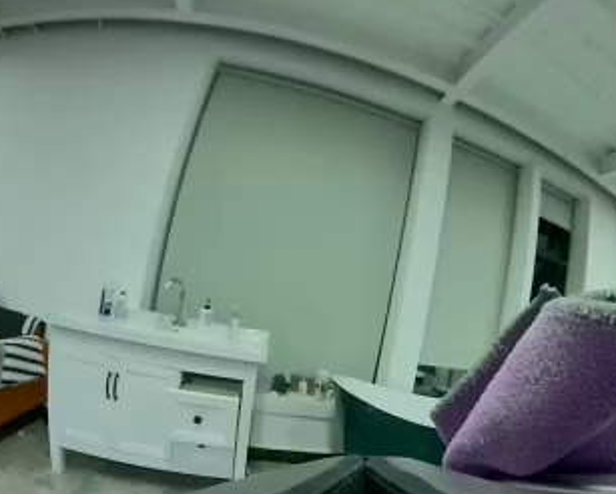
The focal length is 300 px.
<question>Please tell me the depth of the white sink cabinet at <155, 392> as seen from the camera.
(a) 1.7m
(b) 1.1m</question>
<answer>b</answer>
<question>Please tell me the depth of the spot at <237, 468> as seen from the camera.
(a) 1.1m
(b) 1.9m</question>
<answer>a</answer>
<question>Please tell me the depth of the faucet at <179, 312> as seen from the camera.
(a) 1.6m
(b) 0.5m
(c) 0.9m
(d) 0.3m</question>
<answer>a</answer>
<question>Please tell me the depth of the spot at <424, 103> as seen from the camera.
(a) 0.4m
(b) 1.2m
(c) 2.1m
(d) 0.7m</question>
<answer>c</answer>
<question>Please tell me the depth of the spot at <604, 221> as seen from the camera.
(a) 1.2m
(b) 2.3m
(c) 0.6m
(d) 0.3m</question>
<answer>b</answer>
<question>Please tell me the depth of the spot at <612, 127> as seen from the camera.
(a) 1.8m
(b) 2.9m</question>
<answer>a</answer>
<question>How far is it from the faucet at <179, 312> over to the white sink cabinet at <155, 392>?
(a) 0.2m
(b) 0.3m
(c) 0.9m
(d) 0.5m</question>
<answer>d</answer>
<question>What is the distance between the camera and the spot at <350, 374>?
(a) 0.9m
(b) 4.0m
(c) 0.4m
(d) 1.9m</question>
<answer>d</answer>
